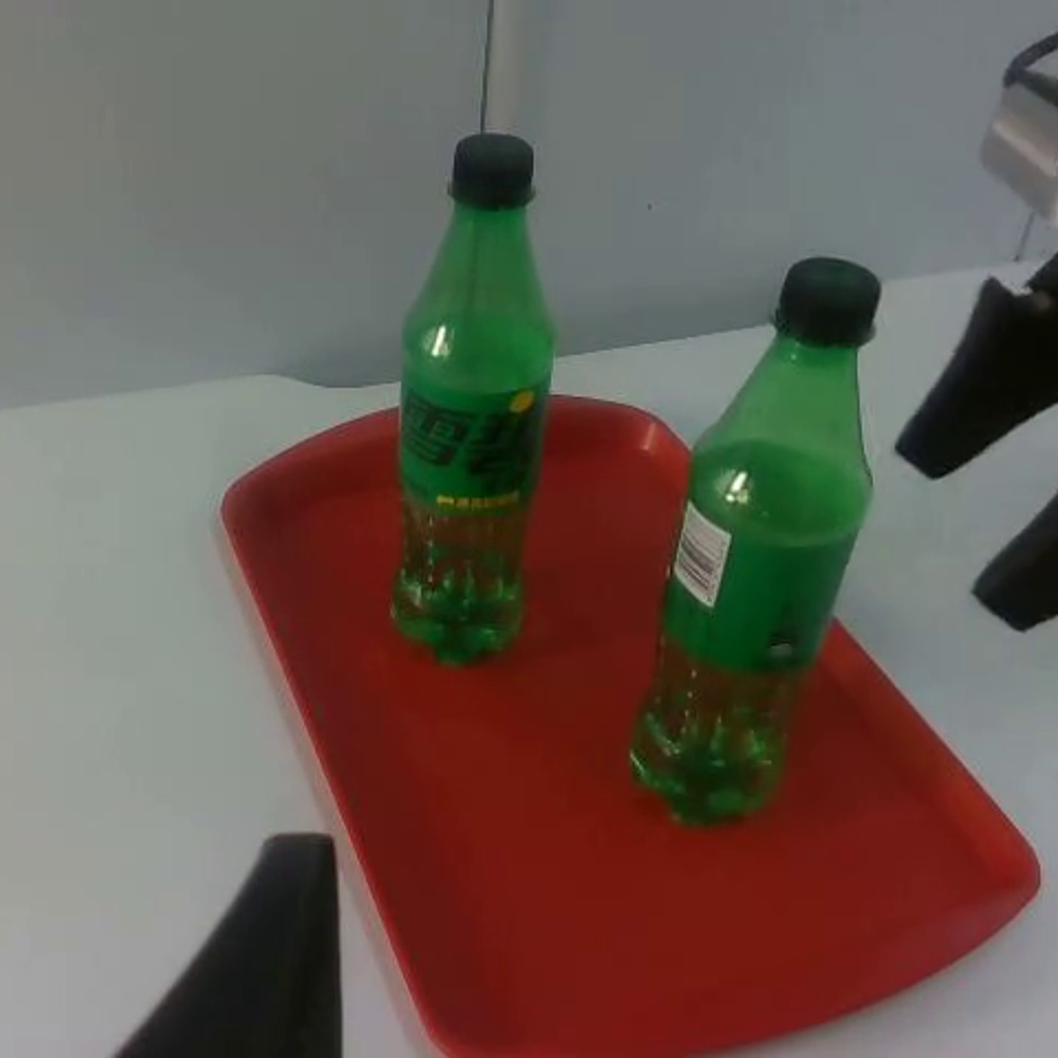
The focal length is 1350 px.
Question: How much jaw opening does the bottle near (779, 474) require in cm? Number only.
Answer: 5.6

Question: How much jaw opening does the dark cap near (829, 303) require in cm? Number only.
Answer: 2.9

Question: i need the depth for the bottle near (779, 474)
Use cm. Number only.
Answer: 44.5

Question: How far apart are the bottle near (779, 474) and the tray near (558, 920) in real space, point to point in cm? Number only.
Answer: 19.3

